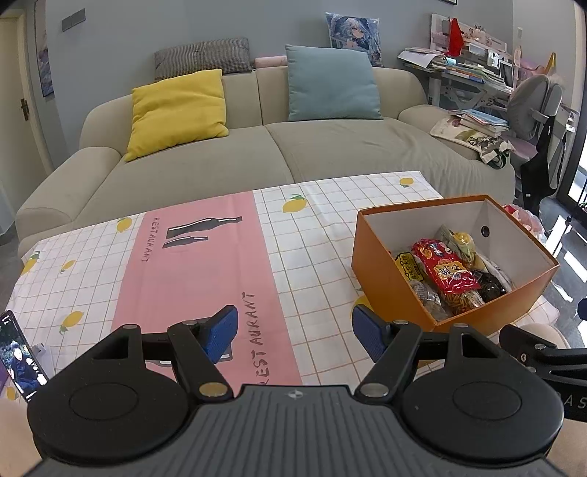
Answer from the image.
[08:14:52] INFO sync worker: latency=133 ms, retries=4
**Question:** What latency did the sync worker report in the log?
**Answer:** 133 ms

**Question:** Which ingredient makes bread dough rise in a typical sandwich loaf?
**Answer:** Yeast

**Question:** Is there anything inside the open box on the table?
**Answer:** Yes, some packaged items.

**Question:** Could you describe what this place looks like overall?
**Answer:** It looks like a living room with a beige sofa against a grey wall and several cushions on it. In front is a table with a white grid-patterned cover, a pink strip and an open brown box holding packaged items. Black gripper parts are visible along the bottom edge, and a cluttered desk stands in the back right corner.

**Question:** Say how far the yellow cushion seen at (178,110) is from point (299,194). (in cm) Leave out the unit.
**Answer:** 72.8

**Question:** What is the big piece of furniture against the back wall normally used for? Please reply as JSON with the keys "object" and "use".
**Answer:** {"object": "sofa", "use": "sitting or lounging"}

